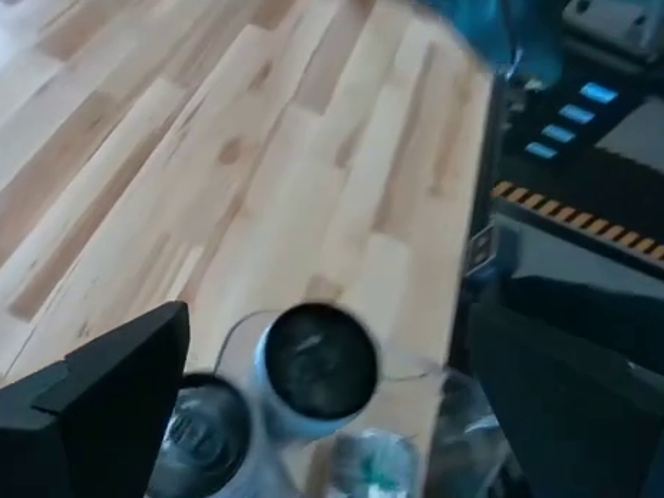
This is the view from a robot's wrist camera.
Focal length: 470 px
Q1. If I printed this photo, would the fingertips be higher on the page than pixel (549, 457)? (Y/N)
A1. Y

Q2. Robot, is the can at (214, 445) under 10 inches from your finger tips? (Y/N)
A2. Y

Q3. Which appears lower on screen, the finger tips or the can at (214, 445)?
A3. the can at (214, 445)

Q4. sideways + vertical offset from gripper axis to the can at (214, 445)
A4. 1.7 inches to the left, then 3.4 inches down

